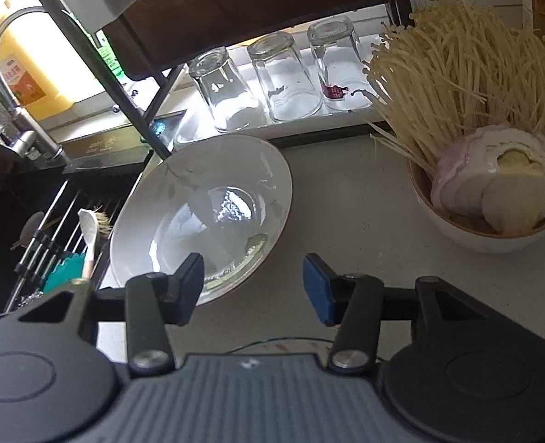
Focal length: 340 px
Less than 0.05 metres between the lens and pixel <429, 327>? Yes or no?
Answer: No
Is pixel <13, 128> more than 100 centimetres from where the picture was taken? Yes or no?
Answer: No
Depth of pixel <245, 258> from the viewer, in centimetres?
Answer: Approx. 27.8 centimetres
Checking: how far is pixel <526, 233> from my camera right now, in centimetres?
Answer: Approx. 13.8 centimetres
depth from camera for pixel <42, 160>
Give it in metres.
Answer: Approx. 0.610 metres
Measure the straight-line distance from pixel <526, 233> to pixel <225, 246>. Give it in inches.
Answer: Approx. 9.5 inches
